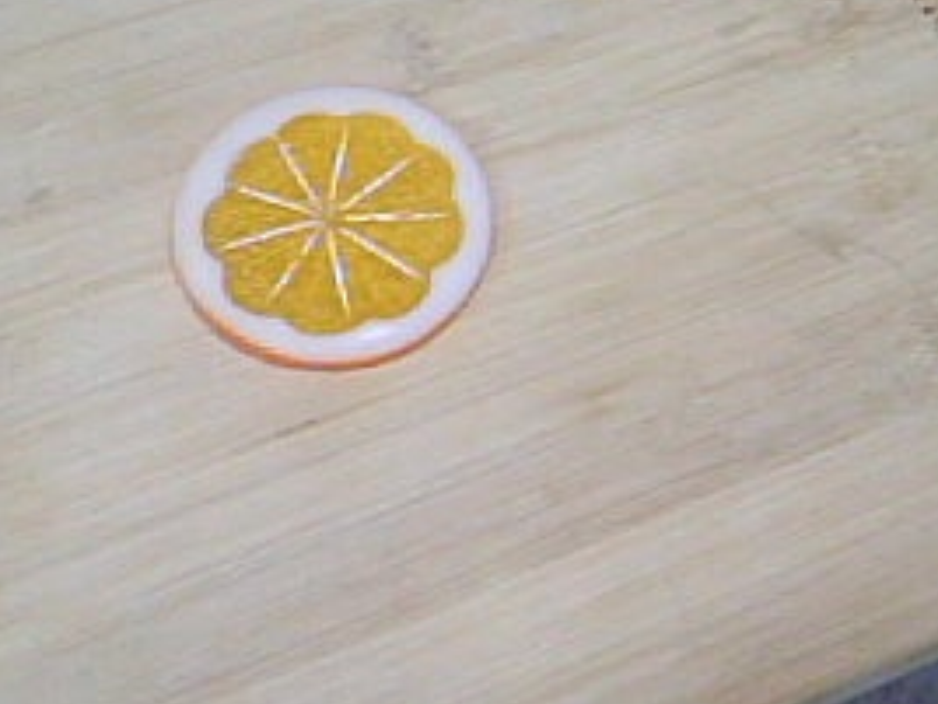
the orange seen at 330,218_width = 6 centimeters.
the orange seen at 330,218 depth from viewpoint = 31 centimeters.
